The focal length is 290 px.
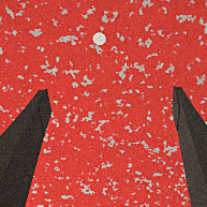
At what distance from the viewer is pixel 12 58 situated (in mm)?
432

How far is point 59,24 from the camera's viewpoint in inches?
15.77

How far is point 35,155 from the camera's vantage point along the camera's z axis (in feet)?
0.467

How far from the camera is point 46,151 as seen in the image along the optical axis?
50.9 centimetres

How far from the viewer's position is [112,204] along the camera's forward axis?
55.4cm
